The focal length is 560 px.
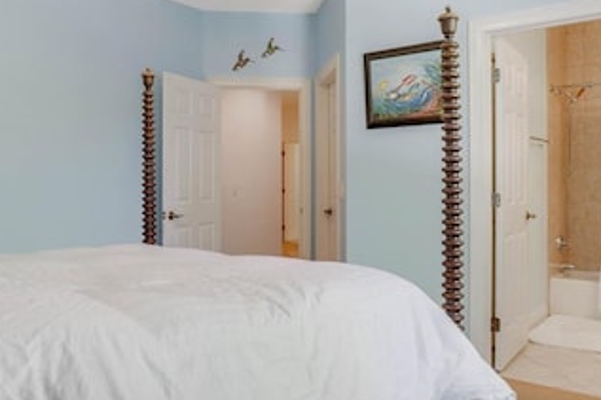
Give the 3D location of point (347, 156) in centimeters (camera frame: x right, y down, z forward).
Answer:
(31, -29, 374)

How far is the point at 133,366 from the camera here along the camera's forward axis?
0.83 metres

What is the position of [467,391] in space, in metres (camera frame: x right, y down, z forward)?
(0.43, 0.50, 1.50)

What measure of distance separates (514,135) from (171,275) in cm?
270

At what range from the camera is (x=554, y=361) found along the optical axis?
3.60 metres

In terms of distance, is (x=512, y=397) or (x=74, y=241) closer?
(x=512, y=397)

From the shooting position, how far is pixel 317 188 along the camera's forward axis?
15.4 feet

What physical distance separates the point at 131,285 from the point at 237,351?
1.58ft

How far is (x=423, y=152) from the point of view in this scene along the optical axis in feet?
11.3

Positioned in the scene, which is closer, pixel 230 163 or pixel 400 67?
pixel 400 67

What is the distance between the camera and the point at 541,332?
425cm

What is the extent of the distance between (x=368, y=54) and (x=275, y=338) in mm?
2779

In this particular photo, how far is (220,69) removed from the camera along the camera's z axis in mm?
4711

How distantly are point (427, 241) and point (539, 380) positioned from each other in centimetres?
98

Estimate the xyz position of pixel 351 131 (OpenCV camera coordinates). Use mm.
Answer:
(334, -458, 3727)

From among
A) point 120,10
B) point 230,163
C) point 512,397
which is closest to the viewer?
point 512,397

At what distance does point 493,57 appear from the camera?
3.29 m

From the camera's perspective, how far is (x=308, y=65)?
475 centimetres

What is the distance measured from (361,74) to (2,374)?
3212mm

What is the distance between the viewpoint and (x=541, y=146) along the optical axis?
446 cm

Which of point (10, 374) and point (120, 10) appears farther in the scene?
point (120, 10)

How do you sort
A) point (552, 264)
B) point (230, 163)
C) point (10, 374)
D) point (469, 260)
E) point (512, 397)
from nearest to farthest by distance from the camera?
point (10, 374)
point (512, 397)
point (469, 260)
point (552, 264)
point (230, 163)

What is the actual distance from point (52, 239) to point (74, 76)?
1129 millimetres
